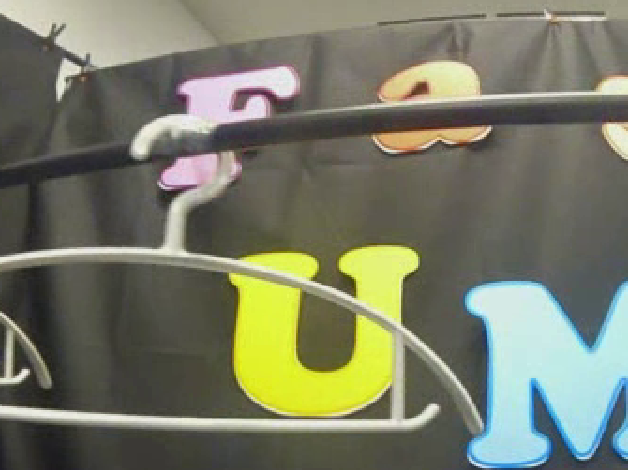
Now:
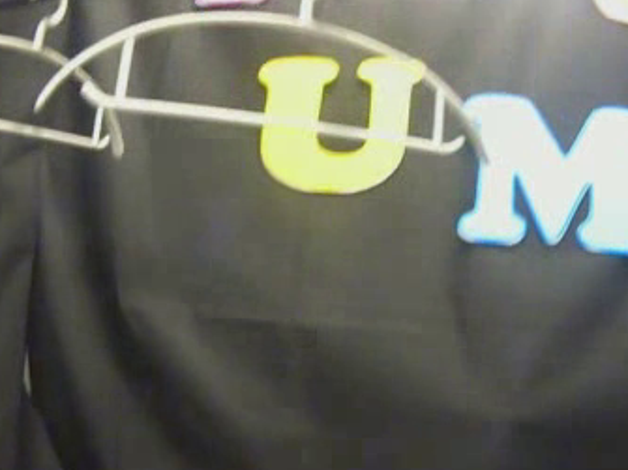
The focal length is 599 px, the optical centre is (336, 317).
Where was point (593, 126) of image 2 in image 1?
[621, 306]
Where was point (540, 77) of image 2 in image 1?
[553, 251]
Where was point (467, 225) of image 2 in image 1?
[480, 449]
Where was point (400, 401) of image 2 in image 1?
out of view
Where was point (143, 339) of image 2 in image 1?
out of view
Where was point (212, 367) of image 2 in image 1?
out of view
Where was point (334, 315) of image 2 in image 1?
out of view
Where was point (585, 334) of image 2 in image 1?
out of view
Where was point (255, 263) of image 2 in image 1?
out of view
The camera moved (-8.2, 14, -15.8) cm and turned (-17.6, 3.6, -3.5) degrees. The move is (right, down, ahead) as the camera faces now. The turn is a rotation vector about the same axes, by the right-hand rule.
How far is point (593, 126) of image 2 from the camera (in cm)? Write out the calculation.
Match in image 1: (621, 306)
Lens distortion: too large to triangulate
Estimated depth ≈ 100.2 cm
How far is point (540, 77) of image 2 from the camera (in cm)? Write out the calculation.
Match in image 1: (553, 251)
Lens distortion: too large to triangulate
Estimated depth ≈ 103.5 cm
